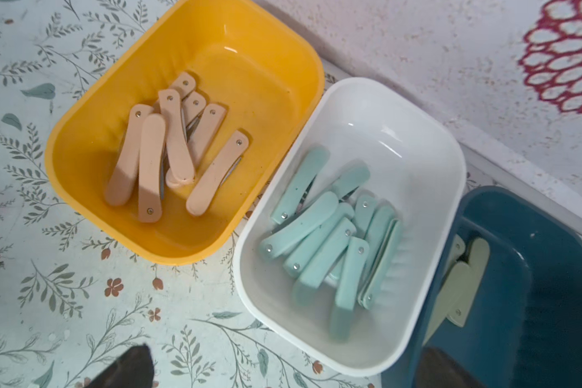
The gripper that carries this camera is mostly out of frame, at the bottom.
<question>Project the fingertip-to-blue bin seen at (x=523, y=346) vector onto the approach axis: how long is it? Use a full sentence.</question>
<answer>Projected onto the approach axis, the distance from the fingertips to the blue bin seen at (x=523, y=346) comes to 6.0 inches.</answer>
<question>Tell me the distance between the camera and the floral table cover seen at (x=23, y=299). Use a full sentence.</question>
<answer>The z-distance from the camera to the floral table cover seen at (x=23, y=299) is 10.1 inches.</answer>
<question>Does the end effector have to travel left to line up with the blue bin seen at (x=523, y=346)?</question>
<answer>Nope.</answer>
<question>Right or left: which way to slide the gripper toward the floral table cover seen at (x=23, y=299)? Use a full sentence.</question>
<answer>Relative to my fingers, the floral table cover seen at (x=23, y=299) is on my left.</answer>
